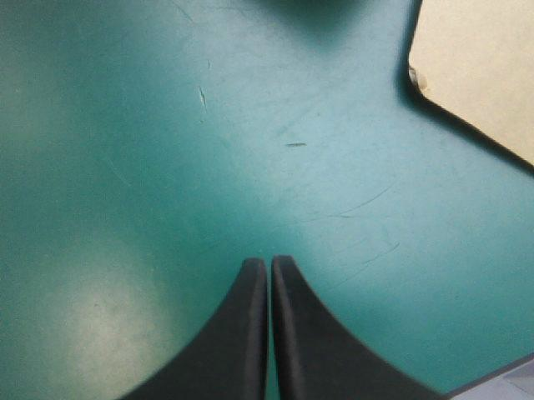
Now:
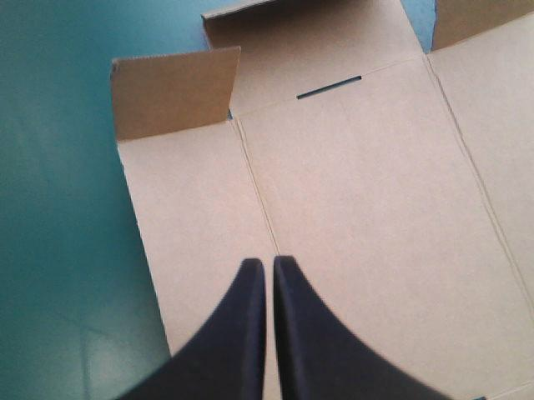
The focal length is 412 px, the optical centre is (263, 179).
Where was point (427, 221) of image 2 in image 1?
out of view
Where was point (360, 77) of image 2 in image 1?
out of view
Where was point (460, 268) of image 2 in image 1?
out of view
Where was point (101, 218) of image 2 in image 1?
out of view
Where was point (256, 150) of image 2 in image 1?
out of view
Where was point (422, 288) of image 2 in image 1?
out of view
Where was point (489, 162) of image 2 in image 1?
out of view
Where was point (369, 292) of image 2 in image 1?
out of view
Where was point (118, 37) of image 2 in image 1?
out of view
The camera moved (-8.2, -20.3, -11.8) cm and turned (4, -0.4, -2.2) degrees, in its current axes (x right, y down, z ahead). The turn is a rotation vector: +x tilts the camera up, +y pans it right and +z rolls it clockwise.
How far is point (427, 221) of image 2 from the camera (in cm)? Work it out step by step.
Match in image 1: out of view, so can't triangulate
Estimated depth ~ 34.9 cm
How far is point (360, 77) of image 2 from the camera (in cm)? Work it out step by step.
Match in image 1: out of view, so can't triangulate
Estimated depth ~ 37.5 cm
